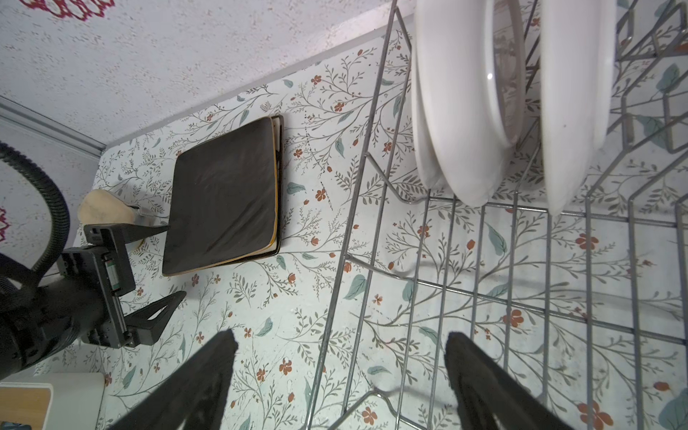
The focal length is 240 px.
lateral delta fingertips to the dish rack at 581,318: right 18.2 centimetres
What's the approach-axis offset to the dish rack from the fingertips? 6.3 centimetres
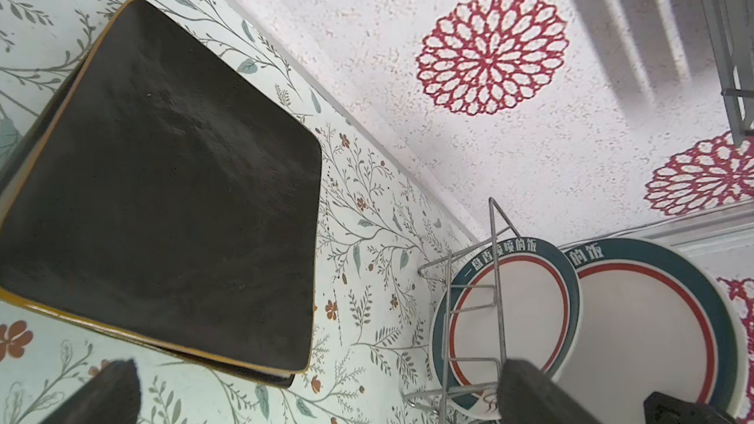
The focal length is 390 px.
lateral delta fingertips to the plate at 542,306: right 21.6 centimetres
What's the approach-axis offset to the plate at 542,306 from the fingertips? 20.6 centimetres
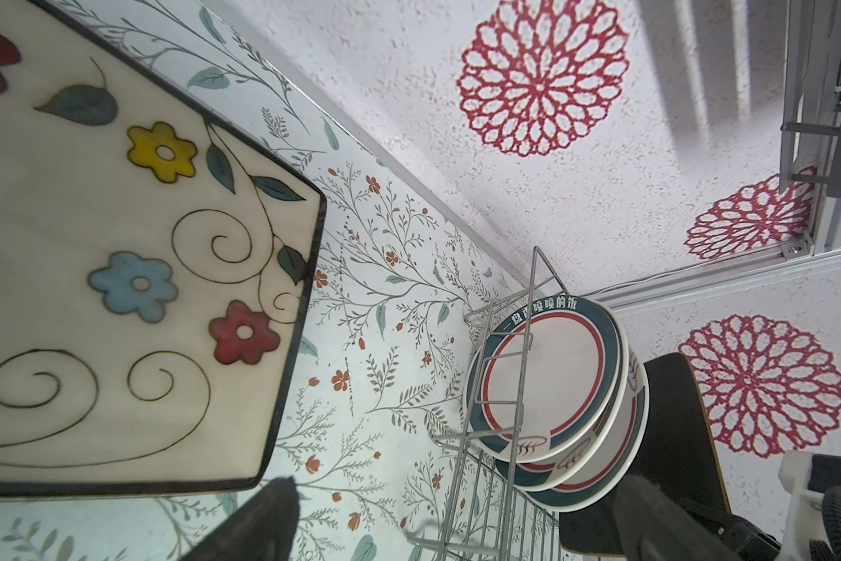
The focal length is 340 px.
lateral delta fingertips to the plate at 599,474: right 13.6 centimetres
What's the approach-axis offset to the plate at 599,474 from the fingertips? 15.3 centimetres
